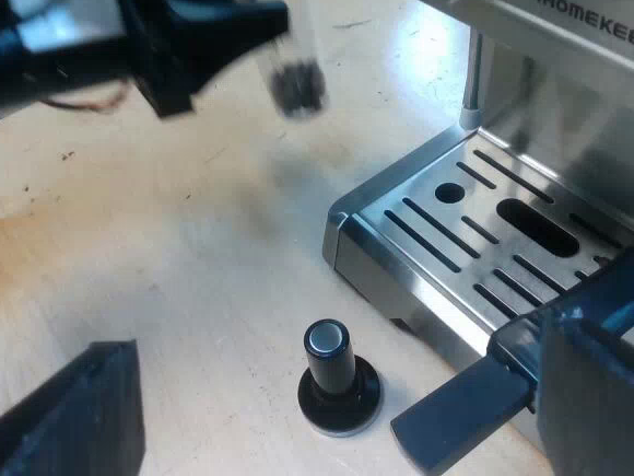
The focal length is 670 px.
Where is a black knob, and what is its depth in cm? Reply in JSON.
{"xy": [338, 378], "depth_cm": 37.0}
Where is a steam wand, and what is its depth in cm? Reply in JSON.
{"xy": [472, 71], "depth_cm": 40.6}
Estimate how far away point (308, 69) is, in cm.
44.1
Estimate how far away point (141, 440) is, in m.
0.11
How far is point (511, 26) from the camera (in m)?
0.23
